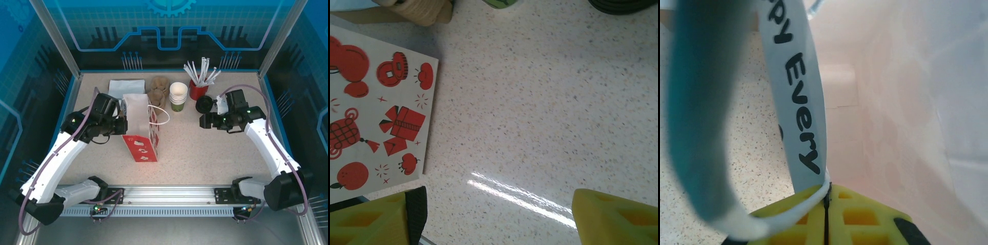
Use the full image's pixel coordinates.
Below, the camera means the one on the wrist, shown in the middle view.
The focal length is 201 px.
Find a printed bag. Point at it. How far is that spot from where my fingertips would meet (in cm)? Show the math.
Where the fingertips would meet: at (497, 198), depth ≈ 9.3 cm
Printed bag: at (376, 102), depth ≈ 26.7 cm
Forward = object depth - fingertip depth = 26.7 - 9.3 = 17.4 cm
Right of the fingertips ≈ -16.0 cm
Down from the fingertips ≈ -6.4 cm
Total distance = sqrt(forward^2 + right^2 + down^2) = sqrt(17.4^2 + (-16.0)^2 + (-6.4)^2) = 24.5 cm
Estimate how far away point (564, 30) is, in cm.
24.8
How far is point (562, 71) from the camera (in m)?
0.250
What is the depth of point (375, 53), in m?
0.252
